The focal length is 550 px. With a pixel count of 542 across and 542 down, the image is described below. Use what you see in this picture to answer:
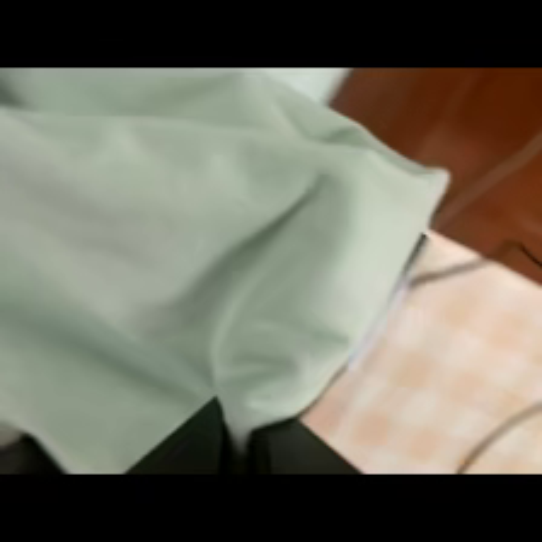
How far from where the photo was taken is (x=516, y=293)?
543 mm

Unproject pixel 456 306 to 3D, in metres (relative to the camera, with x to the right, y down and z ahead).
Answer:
(0.208, 0.005, 0.522)

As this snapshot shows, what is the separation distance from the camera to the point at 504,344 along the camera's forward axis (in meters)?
0.564

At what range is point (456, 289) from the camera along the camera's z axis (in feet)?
1.686

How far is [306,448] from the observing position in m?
0.145

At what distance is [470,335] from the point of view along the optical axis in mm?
543

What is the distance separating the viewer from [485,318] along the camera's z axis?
0.541 meters

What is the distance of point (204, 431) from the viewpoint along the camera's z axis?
15.7cm

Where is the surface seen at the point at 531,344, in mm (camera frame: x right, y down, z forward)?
(305, 45, 574)

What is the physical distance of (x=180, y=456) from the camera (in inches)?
5.48

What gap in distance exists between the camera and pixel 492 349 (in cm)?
56.1

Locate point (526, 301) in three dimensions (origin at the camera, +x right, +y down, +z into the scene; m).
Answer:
(0.288, 0.000, 0.550)
